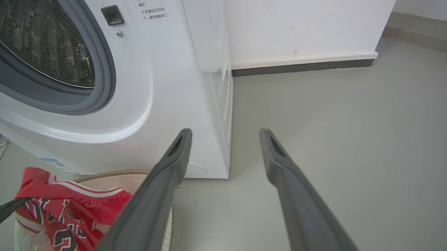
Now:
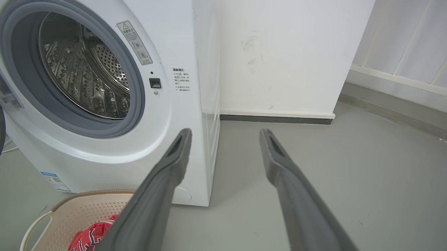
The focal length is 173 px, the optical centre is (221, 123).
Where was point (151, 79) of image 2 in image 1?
[104, 10]
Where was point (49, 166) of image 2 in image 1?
[44, 151]
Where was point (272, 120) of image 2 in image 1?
[296, 69]
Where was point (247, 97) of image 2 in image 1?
[263, 43]
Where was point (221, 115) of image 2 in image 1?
[233, 71]
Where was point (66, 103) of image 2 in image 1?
[35, 76]
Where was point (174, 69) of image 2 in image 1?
out of view
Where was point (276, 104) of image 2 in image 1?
[301, 47]
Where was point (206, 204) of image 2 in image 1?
[225, 176]
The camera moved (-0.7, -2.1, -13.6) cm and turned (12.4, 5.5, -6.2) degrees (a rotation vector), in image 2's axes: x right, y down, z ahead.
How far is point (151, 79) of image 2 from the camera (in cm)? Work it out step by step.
Same point in image 1: (104, 10)
Lens distortion: small
Without the rotation = (104, 10) rotated by (-12.4, -5.5, 6.2) degrees = (105, 41)
Parallax in x = 105 - 151 = -46 px
Pixels from centre = 105 - 221 = -116 px
Depth = (focal length * move right - pixels from centre * move ahead) / parallax = (173 * (-0.7) - (-116) * (-13.6)) / (-46) = (-121.1 - 1577.6) / (-46) = -1698.7 / (-46) = 36.9 cm
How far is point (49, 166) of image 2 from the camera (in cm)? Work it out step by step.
Same point in image 1: (44, 151)
Lens distortion: too large to triangulate
Depth: about 55.3 cm
